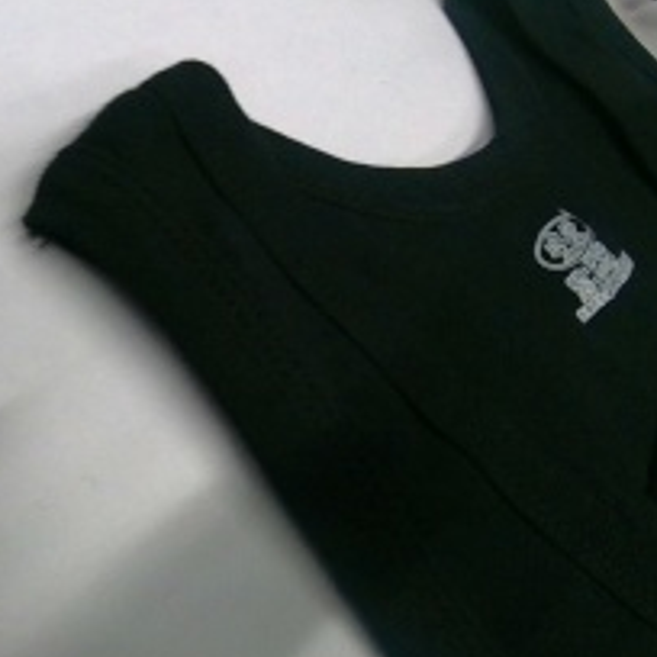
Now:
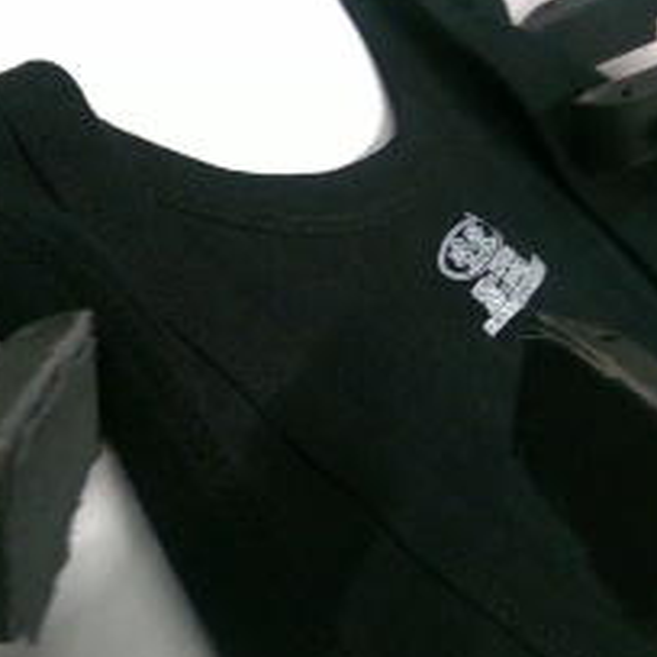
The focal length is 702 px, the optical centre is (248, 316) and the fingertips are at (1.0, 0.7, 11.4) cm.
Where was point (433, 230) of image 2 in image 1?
[530, 223]
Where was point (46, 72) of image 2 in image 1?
[201, 72]
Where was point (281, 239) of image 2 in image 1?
[396, 226]
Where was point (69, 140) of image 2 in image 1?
[221, 131]
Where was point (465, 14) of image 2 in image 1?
[561, 22]
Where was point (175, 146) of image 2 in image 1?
[304, 140]
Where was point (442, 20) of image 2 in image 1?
[542, 30]
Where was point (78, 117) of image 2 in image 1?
[228, 112]
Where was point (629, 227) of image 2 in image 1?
out of view
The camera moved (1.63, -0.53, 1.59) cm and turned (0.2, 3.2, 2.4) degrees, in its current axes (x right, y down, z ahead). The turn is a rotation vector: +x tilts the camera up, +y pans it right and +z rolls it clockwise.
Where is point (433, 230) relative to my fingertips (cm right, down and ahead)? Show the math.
Same point in image 1: (530, 223)
Lens distortion: small
With the camera's turn undone = (530, 223) rotated by (-0.2, -3.2, -2.4) degrees = (481, 217)
Shift in x = 481 - 433 = 48 px
Pixels from centre = 481 - 248 = 233 px
Depth = (focal length · move right - pixels from centre · move ahead) / shift = (702 · 1.63 - 233 · 1.59) / 48 = (1144.26 - 370.47) / 48 = 773.79 / 48 = 16.1 cm
Right of the camera = (x - centre x) · depth / focal length = (433 - 248) · 16.1 / 702 = 4.2 cm
Down from the camera = (y - centre y) · depth / focal length = (230 - 316) · 16.1 / 702 = -2.0 cm
From the fingertips = (right, down, depth) - fingertips = (4.2, -2.0, 16.1) - (1.0, 0.7, 11.4) = (3.2, -2.7, 4.7) cm
If I closed now, would that point be between the fingertips? no
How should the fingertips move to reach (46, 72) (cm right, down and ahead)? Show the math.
Same point in image 1: (201, 72)
Lens distortion: small
With the camera's turn undone = (201, 72) rotated by (-0.2, -3.2, -2.4) degrees = (151, 76)
Shift in x = 151 - 46 = 105 px
Pixels from centre = 151 - 248 = -97 px
Depth = (focal length · move right - pixels from centre · move ahead) / shift = (702 · 1.63 - (-97) · 1.59) / 105 = (1144.26 - (-154.23)) / 105 = 1298.49 / 105 = 12.4 cm
Right of the camera = (x - centre x) · depth / focal length = (46 - 248) · 12.4 / 702 = -3.6 cm
Down from the camera = (y - centre y) · depth / focal length = (72 - 316) · 12.4 / 702 = -4.3 cm
From the fingertips = (right, down, depth) - fingertips = (-3.6, -4.3, 12.4) - (1.0, 0.7, 11.4) = (-4.6, -5.0, 1.0) cm
If I closed now, would that point be between the fingertips? no
